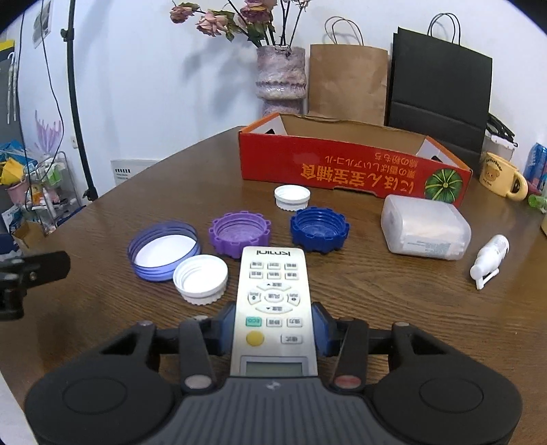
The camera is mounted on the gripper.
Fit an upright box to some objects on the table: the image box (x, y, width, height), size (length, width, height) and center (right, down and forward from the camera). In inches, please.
white plastic cap: [173, 255, 55, 50]; [1.5, 1.5, 0.6]; [-2.1, 1.7, 7.1] in

